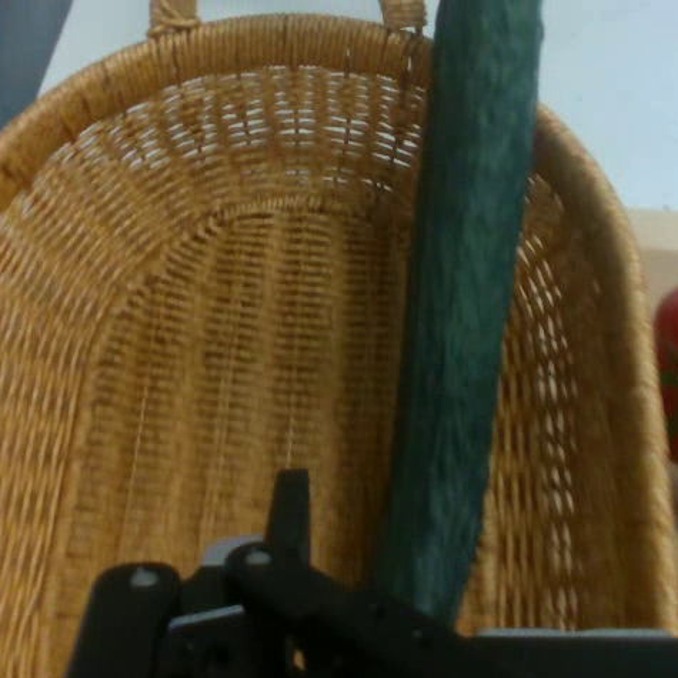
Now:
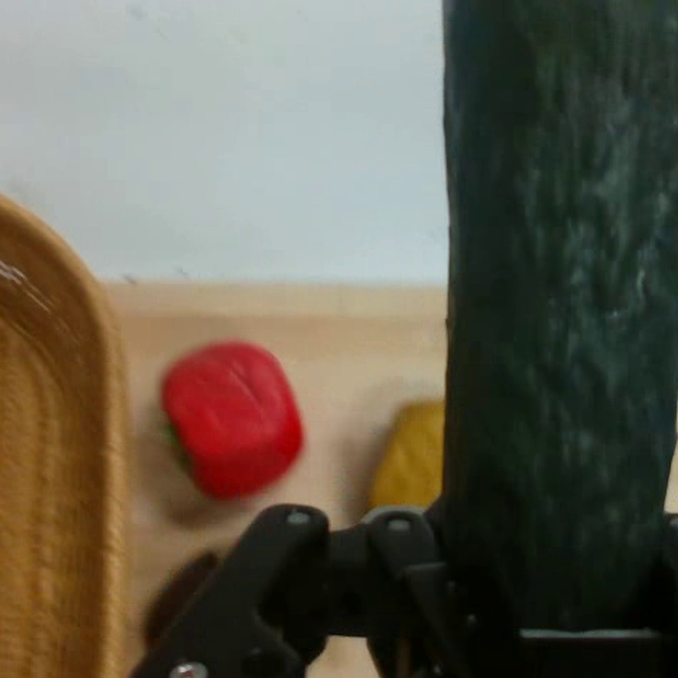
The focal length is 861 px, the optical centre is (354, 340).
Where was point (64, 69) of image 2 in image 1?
out of view
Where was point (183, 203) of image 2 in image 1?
[629, 123]
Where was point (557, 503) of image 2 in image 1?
moved
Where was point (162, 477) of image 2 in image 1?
hidden
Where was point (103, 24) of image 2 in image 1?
out of view
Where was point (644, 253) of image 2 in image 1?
moved
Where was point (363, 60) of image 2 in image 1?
out of view
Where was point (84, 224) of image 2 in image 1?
hidden
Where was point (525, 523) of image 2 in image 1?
moved
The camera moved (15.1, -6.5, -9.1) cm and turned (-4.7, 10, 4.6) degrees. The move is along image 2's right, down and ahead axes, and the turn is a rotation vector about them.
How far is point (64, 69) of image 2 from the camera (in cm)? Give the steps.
Match in image 1: out of view, so can't triangulate
Depth: about 54.1 cm
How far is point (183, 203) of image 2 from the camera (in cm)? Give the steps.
Match in image 1: (629, 123)
Lens distortion: small
With the camera's turn undone = (629, 123) rotated by (4.7, -10, -4.6) degrees = (455, 40)
Shift in x = 455 - 183 = 272 px
Pixels from centre = 455 - 354 = 101 px
Depth = (focal length * move right - pixels from centre * move ahead) / shift = (861 * 15.1 - 101 * (-9.1)) / 272 = (13001.1 - (-919.1)) / 272 = 13920.2 / 272 = 51.2 cm
